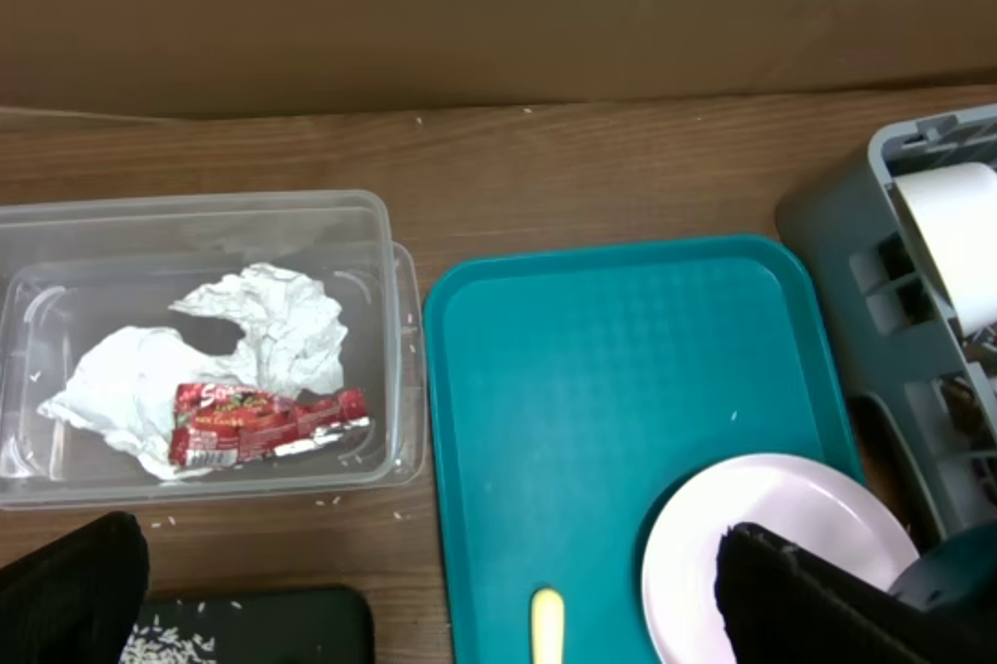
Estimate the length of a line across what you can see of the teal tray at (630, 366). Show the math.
Actual span: about 30.5 cm
Edges: (438, 470), (850, 435)
Apparent span = sqrt((850 - 438)^2 + (470 - 435)^2) = 413 px
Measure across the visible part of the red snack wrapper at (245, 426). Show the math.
Actual span: about 13.0 cm
Edges: (176, 426), (364, 426)
Apparent span = 364 - 176 = 188 px
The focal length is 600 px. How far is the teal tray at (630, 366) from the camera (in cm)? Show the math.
Depth = focal length * actual span / apparent span = 600 * 30.5 / 413 = 44.3 cm
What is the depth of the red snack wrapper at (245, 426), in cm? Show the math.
Depth = focal length * actual span / apparent span = 600 * 13.0 / 188 = 41.5 cm
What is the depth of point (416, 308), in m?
0.47
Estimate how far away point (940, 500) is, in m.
0.40
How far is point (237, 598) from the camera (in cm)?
42.0
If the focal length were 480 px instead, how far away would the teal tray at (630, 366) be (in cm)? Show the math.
Depth = focal length * actual span / apparent span = 480 * 30.5 / 413 = 35.4 cm
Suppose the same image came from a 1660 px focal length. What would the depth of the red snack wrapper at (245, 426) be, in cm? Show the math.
Depth = focal length * actual span / apparent span = 1660 * 13.0 / 188 = 114.8 cm
